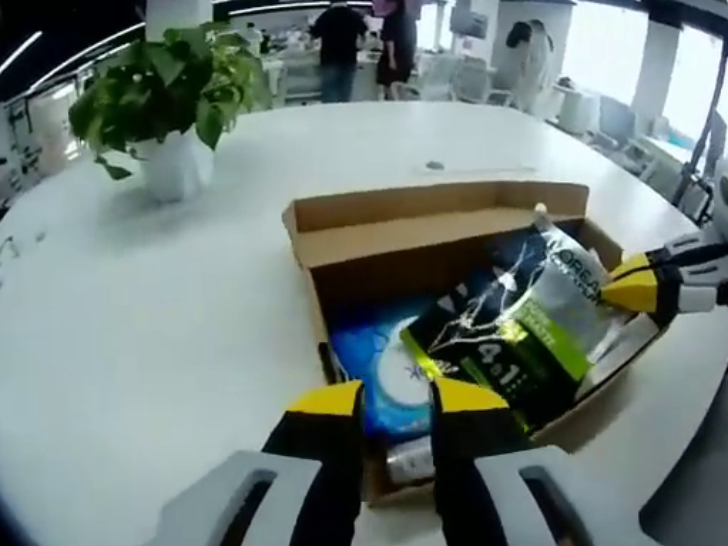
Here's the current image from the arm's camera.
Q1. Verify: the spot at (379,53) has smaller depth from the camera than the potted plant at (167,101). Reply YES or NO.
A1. NO

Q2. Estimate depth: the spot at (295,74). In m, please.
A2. about 2.498 meters

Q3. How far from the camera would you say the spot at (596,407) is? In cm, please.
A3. about 19.6 centimeters

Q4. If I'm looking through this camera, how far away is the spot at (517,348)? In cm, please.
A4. about 18.6 centimeters

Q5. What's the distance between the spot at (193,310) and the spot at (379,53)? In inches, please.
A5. about 127.3 inches

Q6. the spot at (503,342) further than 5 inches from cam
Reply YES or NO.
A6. YES

